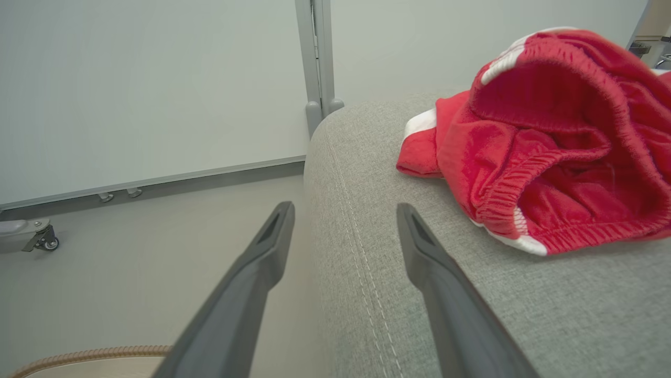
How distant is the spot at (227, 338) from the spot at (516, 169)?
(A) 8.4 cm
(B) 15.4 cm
(B) 15.4 cm
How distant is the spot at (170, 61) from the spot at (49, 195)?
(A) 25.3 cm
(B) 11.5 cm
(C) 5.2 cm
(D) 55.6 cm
(D) 55.6 cm
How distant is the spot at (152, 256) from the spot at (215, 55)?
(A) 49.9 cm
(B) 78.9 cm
(A) 49.9 cm
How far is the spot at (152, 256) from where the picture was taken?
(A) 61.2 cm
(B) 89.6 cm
(A) 61.2 cm
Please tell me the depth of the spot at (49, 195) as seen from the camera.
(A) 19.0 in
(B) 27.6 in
(B) 27.6 in
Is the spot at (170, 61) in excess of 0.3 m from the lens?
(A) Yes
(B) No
(A) Yes
